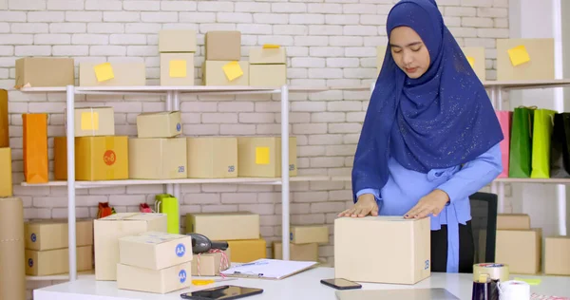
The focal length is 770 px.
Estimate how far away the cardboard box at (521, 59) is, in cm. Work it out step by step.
Opposite edges: (496, 59), (554, 59)
Real span ≈ 32.7 cm
Span in the image = 554 − 496 = 58 px
Distance from the camera = focal length × real span / span in the image = 770 × 32.7 / 58 = 434.1 cm
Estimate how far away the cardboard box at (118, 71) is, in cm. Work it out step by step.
Opposite edges: (79, 74), (145, 74)
Real span ≈ 38.3 cm
Span in the image = 145 − 79 = 66 px
Distance from the camera = focal length × real span / span in the image = 770 × 38.3 / 66 = 446.8 cm
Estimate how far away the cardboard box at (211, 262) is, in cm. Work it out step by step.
Opposite edges: (191, 263), (230, 263)
Real span ≈ 12.8 cm
Span in the image = 230 − 191 = 39 px
Distance from the camera = focal length × real span / span in the image = 770 × 12.8 / 39 = 252.7 cm
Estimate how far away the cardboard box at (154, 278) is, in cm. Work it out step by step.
Opposite edges: (116, 278), (191, 277)
Real span ≈ 21.7 cm
Span in the image = √((191 − 116)² + (278 − 277)²) = 75 px
Distance from the camera = focal length × real span / span in the image = 770 × 21.7 / 75 = 222.8 cm
